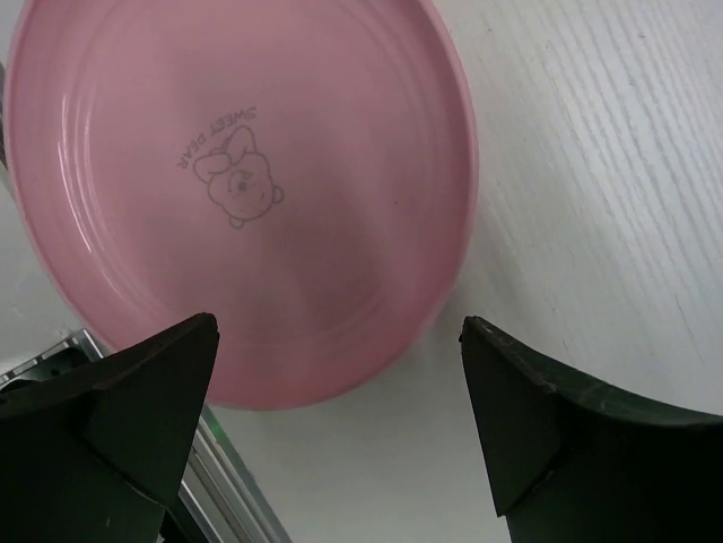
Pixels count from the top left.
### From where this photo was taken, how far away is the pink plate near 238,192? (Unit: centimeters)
19.6 centimetres.

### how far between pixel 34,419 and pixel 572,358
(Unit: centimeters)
17.9 centimetres.

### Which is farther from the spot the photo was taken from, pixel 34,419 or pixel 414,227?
Pixel 414,227.

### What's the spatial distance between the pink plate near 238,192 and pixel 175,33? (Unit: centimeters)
7.0 centimetres.

